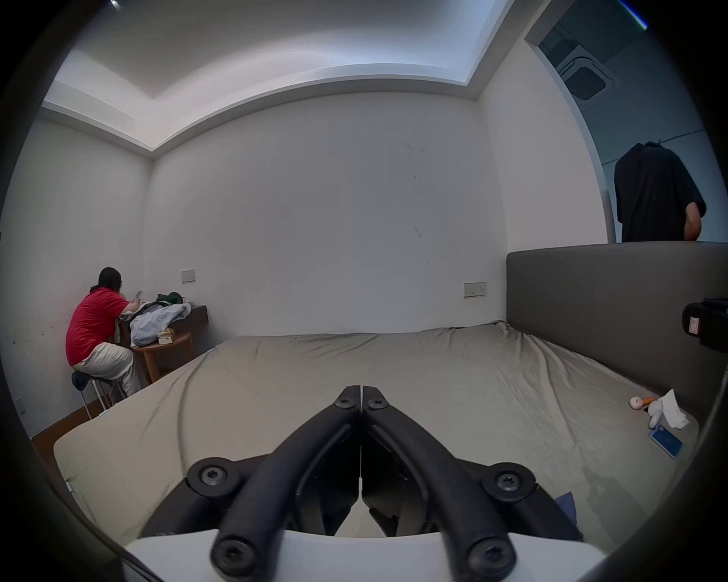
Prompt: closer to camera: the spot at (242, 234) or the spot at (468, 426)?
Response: the spot at (468, 426)

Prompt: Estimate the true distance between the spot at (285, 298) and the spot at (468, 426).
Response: 1.28 meters

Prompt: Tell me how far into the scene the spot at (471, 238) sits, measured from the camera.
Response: 1.33 meters

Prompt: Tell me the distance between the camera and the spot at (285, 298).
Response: 1.40 meters

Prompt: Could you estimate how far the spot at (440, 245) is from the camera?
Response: 1.34 meters

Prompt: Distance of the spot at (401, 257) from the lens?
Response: 1.36 meters

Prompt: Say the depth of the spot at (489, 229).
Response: 1.32 meters

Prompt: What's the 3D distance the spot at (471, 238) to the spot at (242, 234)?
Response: 1.61 meters

